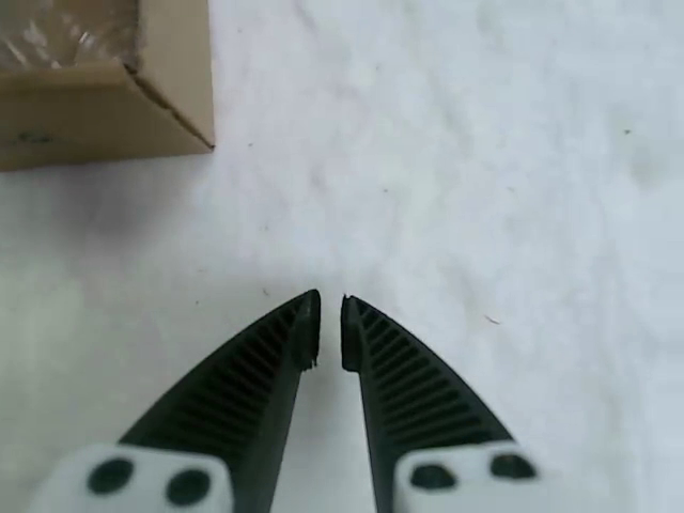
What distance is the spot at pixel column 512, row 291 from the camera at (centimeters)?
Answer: 15.8
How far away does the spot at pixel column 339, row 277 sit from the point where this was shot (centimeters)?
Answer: 16.1
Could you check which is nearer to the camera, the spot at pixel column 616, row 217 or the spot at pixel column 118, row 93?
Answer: spot at pixel column 118, row 93
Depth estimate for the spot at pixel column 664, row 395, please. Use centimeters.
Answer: 15.3
